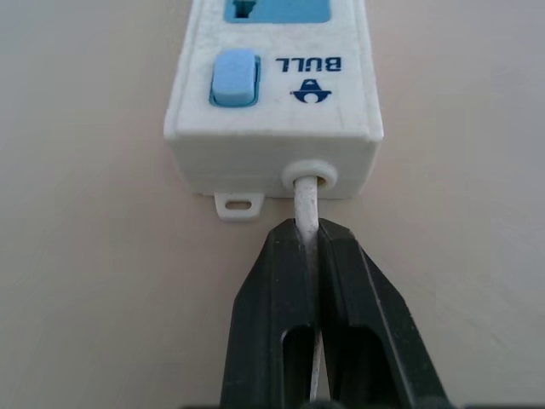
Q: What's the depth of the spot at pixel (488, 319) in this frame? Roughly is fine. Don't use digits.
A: Four inches
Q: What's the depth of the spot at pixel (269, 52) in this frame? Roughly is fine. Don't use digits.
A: Four inches
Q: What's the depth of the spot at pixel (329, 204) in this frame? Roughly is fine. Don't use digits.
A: Five inches
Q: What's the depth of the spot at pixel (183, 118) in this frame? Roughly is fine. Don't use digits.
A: Four inches
